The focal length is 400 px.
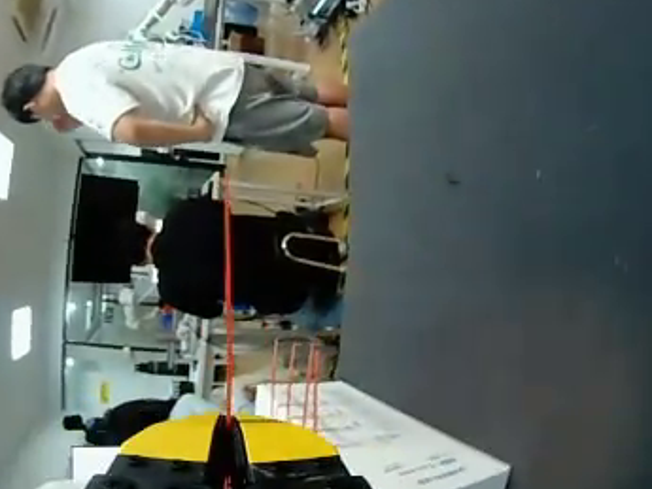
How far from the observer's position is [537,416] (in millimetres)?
228

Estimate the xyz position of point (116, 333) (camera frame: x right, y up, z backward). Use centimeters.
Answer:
(-263.9, -116.7, -450.0)

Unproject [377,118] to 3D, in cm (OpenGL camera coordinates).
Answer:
(6.6, 15.1, -46.4)

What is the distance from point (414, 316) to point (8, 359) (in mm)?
4446

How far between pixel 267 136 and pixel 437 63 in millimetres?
1036

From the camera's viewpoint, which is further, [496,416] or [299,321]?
[299,321]

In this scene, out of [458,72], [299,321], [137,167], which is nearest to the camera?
[458,72]

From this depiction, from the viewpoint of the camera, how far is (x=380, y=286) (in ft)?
1.43

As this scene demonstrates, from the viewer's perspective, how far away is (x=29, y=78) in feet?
3.39

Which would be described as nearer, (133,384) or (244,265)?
(244,265)

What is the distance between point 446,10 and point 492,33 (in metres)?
0.07

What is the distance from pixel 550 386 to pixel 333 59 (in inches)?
102.24

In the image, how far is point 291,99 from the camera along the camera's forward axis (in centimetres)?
135.1

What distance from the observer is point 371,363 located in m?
0.43

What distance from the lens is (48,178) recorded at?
401.3 centimetres

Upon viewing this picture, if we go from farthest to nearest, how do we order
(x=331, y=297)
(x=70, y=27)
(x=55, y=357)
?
(x=55, y=357)
(x=70, y=27)
(x=331, y=297)

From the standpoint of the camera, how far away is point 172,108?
1.14m

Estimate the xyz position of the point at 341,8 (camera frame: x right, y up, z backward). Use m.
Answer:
(0.172, 1.471, -2.206)

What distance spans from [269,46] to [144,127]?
3.42m

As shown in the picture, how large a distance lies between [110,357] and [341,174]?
3.99 metres

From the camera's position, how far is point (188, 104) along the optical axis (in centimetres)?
116.2

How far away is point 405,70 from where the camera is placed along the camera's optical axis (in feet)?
1.34
